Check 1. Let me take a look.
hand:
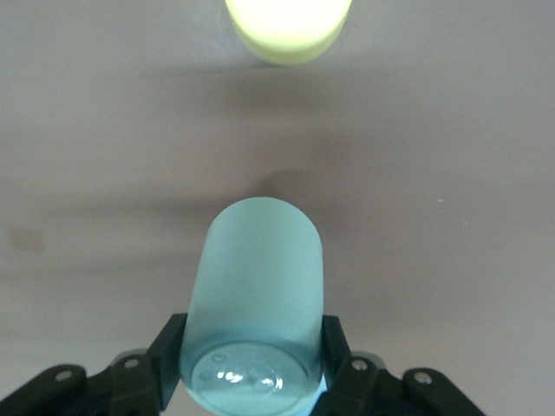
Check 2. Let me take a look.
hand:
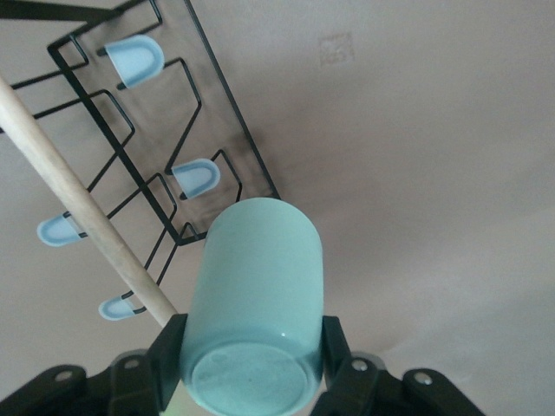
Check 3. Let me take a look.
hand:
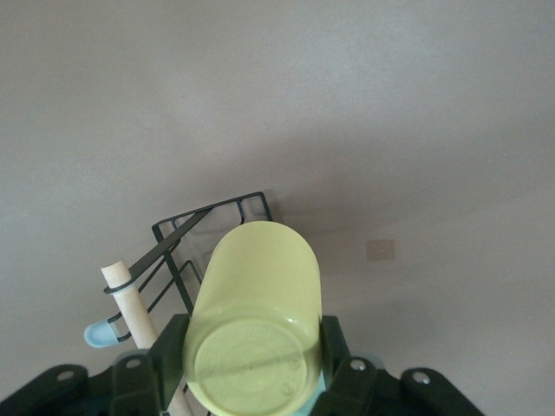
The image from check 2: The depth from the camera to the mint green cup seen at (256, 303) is one hundred twenty-five millimetres.
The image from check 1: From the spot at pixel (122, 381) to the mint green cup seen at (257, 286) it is fifty-five millimetres.
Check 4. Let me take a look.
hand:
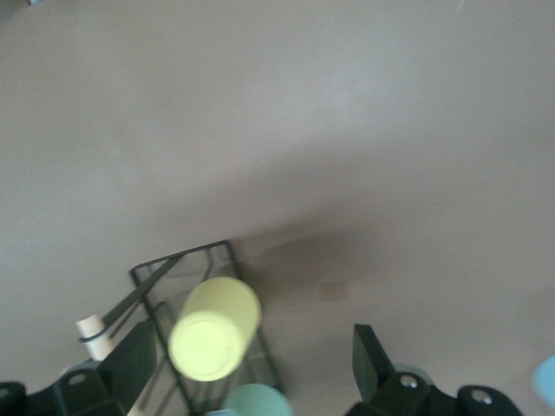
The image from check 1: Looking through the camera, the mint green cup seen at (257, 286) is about one hundred thirty-two millimetres away.
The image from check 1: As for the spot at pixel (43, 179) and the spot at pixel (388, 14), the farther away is the spot at pixel (43, 179).
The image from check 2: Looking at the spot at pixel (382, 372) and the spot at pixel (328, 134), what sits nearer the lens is the spot at pixel (382, 372).
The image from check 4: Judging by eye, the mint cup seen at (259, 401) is three hundred seventy millimetres from the camera.
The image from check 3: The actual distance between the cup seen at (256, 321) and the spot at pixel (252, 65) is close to two hundred sixty-eight millimetres.
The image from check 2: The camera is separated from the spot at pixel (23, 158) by three hundred forty-four millimetres.
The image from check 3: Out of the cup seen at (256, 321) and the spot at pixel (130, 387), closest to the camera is the spot at pixel (130, 387).
